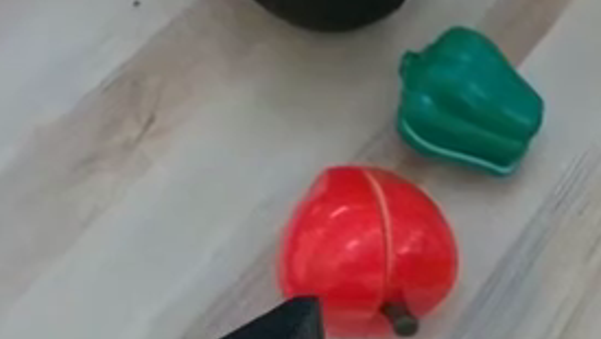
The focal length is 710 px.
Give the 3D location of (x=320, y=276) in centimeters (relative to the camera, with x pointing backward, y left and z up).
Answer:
(-22.0, -0.7, -3.3)

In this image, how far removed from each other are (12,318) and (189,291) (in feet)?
0.20

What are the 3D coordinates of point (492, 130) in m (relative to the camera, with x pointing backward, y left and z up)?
(-0.254, -0.071, 0.015)

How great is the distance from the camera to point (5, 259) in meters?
0.29

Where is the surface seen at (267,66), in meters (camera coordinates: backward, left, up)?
(-0.311, 0.012, 0.043)

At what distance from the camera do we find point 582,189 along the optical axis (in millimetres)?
271

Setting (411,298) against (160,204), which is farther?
(160,204)

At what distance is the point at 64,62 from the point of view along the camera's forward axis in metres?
0.32

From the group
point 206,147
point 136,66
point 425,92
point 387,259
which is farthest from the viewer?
point 136,66

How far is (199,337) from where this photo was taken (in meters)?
0.26

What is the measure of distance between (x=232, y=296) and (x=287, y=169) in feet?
0.18

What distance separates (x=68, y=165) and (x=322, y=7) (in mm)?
116

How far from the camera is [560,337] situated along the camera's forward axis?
0.25 m

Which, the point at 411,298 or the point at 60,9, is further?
the point at 60,9

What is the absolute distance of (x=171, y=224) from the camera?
11.20 inches

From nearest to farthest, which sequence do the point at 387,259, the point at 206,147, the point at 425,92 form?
the point at 387,259 → the point at 425,92 → the point at 206,147

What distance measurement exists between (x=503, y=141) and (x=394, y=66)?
69 millimetres

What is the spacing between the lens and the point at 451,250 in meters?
0.23

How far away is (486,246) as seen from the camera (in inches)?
10.45

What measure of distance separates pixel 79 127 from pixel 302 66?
0.09m

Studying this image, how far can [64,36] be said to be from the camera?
32.8 cm

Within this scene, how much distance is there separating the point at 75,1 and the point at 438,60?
0.549ft

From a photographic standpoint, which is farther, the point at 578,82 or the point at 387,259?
the point at 578,82
